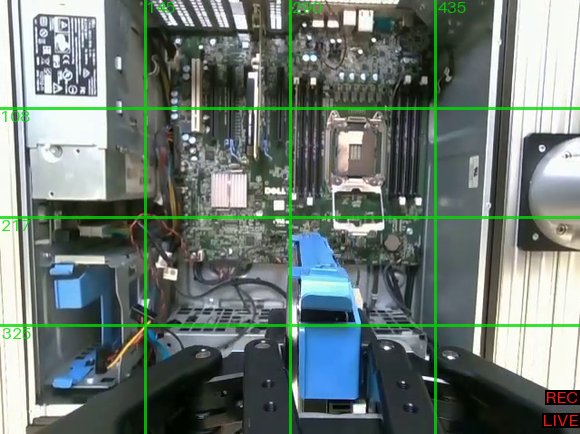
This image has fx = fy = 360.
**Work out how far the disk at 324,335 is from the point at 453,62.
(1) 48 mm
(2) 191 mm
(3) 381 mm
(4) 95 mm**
3

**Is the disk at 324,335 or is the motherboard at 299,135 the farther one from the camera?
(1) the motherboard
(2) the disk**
1

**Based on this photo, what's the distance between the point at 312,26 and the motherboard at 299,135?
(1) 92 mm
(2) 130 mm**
2

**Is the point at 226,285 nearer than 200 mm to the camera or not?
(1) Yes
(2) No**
2

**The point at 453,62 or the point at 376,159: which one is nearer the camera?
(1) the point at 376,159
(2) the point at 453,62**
2

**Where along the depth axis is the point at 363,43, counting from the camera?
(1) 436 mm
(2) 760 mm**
1

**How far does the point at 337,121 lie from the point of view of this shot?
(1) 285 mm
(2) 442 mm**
2

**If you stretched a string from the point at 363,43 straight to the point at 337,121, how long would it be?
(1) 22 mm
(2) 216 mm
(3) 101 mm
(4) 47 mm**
3

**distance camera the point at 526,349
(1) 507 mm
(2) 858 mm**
1

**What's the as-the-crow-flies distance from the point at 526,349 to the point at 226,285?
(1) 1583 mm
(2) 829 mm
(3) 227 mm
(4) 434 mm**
4

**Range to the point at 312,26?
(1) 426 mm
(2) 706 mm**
1

